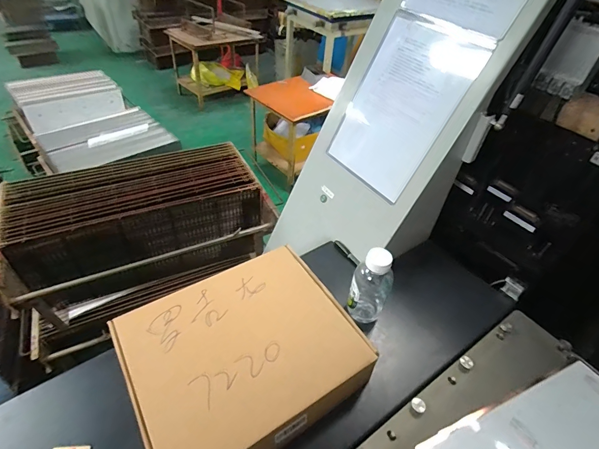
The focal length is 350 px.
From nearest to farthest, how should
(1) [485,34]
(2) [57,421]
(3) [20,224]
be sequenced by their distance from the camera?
1. (2) [57,421]
2. (1) [485,34]
3. (3) [20,224]

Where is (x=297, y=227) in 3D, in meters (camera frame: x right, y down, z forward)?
(-0.006, 0.008, 0.875)

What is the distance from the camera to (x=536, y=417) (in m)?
0.521

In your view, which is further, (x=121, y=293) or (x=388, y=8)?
(x=121, y=293)

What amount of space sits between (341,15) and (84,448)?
2456mm

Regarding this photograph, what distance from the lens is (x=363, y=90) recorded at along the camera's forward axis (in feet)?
2.393

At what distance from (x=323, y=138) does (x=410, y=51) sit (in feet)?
0.828

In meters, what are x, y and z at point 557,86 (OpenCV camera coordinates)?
(0.439, -0.234, 0.594)

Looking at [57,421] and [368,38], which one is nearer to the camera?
[57,421]

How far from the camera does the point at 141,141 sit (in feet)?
4.468

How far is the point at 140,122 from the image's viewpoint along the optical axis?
1.427 m

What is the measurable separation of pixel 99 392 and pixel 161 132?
3.563 feet

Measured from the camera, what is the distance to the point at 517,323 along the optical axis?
646 mm

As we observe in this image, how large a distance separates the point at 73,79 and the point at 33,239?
4.163ft

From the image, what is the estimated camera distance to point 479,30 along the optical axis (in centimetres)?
57.1

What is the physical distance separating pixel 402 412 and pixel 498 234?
0.471 metres

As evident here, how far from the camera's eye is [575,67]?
57.3 cm

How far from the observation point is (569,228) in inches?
27.93

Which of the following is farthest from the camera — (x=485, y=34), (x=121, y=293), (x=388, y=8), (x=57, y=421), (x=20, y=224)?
(x=121, y=293)

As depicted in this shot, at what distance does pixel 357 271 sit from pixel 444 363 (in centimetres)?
21.7

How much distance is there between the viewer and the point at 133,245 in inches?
35.84

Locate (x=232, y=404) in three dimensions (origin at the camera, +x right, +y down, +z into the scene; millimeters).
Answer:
(-88, 235, 455)

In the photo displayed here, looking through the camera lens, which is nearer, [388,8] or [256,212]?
[388,8]
